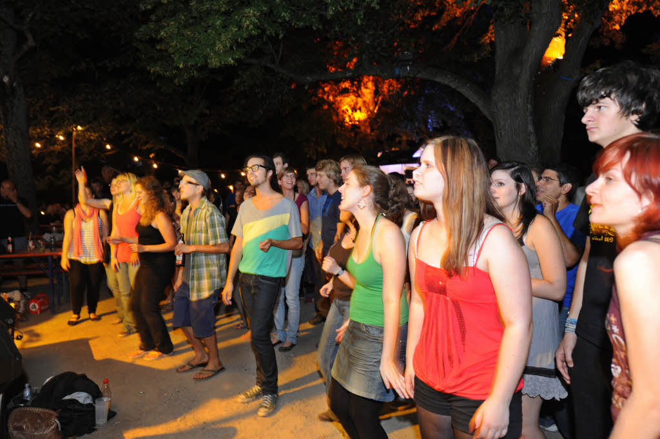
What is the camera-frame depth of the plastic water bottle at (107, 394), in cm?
434.4
